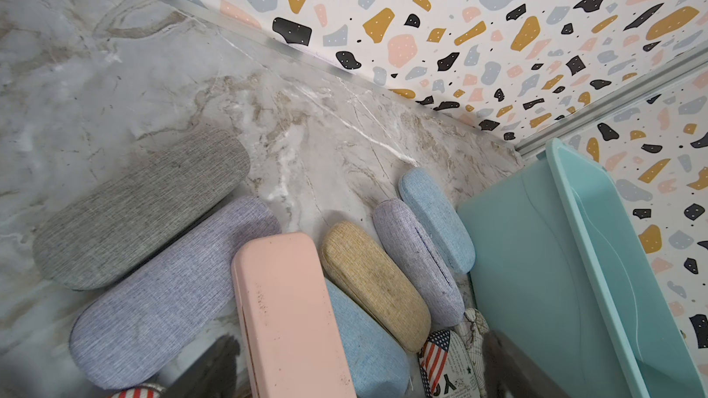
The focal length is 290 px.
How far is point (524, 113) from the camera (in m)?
0.665
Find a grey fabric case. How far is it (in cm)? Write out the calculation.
Pixel: (106, 233)
Opposite edges: (122, 177), (163, 245)
Span in pixels = √((163 − 122)² + (245 − 177)²) = 79 px
Physical span ≈ 5.6 cm
Distance = focal length × physical span ÷ span in pixels = 290 × 5.6 ÷ 79 = 20.6 cm
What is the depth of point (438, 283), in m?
0.331
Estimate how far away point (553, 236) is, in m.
0.353
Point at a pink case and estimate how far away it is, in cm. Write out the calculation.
Pixel: (300, 379)
Opposite edges: (246, 346), (338, 330)
Span in pixels = √((338 − 246)² + (346 − 330)²) = 93 px
Physical span ≈ 7.1 cm
Distance = focal length × physical span ÷ span in pixels = 290 × 7.1 ÷ 93 = 22.1 cm
